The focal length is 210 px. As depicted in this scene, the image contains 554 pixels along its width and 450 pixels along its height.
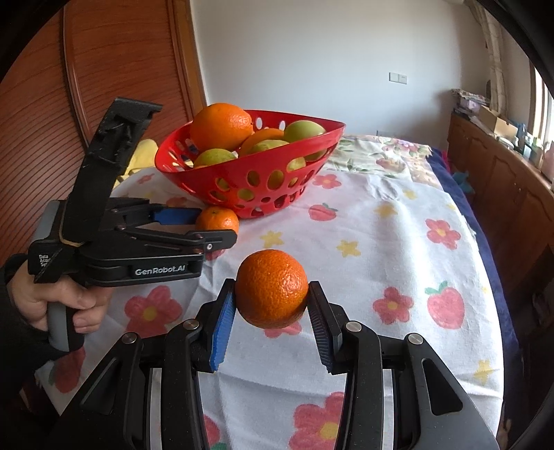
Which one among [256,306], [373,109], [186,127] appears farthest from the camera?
[373,109]

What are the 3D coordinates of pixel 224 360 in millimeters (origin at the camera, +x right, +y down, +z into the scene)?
(-35, 98, 134)

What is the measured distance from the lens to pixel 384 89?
1403 mm

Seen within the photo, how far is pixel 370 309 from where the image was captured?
152mm

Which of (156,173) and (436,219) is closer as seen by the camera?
(436,219)

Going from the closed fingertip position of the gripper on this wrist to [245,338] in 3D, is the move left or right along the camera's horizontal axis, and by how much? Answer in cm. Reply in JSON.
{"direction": "left", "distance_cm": 2.1}

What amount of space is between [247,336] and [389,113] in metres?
2.115

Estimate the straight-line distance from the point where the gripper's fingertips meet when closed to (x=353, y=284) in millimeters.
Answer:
85

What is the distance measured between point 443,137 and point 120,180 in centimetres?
245.9

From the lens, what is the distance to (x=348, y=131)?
1.823 metres

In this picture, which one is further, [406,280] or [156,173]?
[156,173]

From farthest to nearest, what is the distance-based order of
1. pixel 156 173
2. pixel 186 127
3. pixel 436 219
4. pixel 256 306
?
pixel 156 173, pixel 186 127, pixel 436 219, pixel 256 306

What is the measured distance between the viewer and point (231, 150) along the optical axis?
0.932 feet

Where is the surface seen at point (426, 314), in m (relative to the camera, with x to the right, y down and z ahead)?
(0.133, 0.074, 0.136)

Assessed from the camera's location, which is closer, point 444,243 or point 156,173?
point 444,243

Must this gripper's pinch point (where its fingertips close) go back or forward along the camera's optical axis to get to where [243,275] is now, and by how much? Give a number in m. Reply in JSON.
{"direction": "back", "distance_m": 0.022}

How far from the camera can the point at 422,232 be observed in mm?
206

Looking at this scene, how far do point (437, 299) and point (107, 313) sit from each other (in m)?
0.328

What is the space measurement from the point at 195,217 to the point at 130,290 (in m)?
0.111

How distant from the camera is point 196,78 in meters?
1.720

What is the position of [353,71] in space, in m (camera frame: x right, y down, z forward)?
(0.721, -1.380, 1.397)

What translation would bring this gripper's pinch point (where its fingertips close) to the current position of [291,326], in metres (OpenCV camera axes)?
(0.014, 0.039, 0.023)

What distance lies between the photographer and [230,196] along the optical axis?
0.646 ft

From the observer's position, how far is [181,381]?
0.152 feet

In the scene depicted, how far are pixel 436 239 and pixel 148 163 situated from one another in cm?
82.7

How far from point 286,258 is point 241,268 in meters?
0.025

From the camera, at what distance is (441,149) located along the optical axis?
4.963ft
